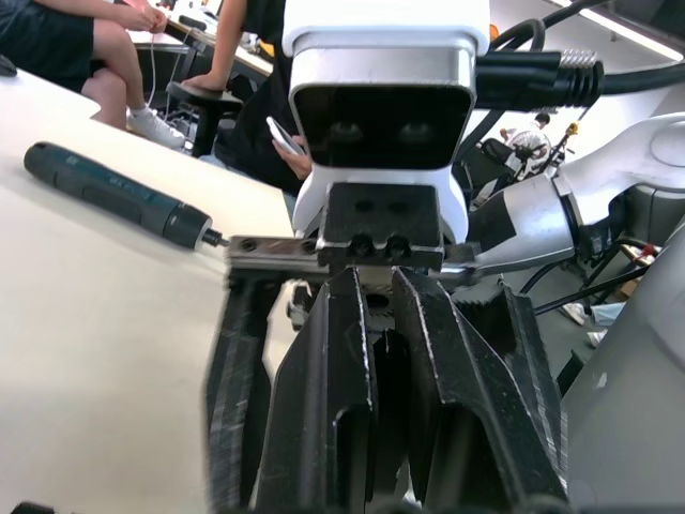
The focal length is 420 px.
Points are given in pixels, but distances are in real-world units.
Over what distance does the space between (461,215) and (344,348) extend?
0.289 feet

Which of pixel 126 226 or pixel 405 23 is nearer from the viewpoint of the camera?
pixel 405 23

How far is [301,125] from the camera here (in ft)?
0.339

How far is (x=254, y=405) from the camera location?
0.100m

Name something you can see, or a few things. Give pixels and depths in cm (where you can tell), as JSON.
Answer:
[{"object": "table", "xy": [94, 155]}, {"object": "electric screwdriver", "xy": [112, 198], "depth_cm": 39.1}]

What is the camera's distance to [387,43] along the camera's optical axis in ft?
0.287

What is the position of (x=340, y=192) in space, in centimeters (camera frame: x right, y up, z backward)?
(-0.1, 1.8, -12.0)

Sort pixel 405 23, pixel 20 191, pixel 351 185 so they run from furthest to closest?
pixel 20 191 > pixel 351 185 > pixel 405 23

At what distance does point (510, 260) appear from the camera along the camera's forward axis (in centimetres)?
30.1

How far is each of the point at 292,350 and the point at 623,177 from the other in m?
0.274

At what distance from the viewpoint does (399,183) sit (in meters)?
0.123

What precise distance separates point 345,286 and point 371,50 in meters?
0.049

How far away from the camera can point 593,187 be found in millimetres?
274

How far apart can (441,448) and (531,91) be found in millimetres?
91

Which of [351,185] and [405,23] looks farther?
[351,185]

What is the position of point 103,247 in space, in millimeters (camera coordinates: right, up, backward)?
(-205, 7, -358)

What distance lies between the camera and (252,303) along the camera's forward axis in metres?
0.125

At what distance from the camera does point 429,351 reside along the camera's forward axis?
6.4 cm
